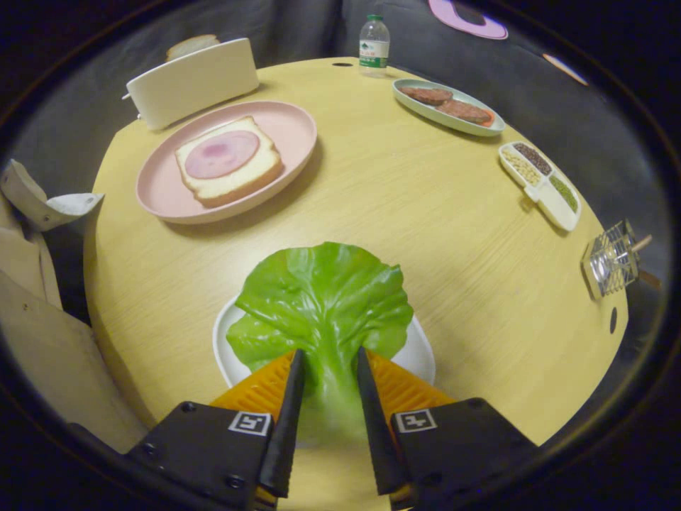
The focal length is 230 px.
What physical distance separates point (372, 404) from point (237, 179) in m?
0.213

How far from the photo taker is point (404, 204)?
215 mm

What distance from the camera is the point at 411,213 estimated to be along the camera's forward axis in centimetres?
21.0

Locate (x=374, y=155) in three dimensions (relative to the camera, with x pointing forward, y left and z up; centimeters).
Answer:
(24.3, -4.0, 13.3)

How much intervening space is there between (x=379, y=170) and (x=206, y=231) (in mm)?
189

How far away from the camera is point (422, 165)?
0.779ft

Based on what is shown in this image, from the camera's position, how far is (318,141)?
9.93 inches

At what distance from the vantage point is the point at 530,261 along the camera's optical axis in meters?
0.190

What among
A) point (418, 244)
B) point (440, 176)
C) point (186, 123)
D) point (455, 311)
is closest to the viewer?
point (455, 311)

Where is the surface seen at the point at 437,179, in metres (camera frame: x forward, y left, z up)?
(0.229, -0.107, 0.097)

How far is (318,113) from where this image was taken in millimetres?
283

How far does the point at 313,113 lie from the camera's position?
28.3 cm

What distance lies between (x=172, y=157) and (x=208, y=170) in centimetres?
10.7

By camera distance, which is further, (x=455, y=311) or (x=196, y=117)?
(x=196, y=117)

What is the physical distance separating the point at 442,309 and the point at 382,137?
239mm

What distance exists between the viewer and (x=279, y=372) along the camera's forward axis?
0.353ft

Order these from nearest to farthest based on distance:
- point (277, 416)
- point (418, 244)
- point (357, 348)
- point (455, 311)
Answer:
point (277, 416) → point (357, 348) → point (455, 311) → point (418, 244)

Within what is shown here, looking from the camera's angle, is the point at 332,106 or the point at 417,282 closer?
the point at 417,282

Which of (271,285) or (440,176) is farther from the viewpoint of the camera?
(440,176)

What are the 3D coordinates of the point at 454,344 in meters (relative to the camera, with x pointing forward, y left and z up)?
(0.164, -0.095, -0.083)

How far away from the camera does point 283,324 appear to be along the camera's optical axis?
0.139 m

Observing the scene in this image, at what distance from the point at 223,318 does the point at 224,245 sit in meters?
0.076

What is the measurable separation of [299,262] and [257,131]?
18.5 centimetres
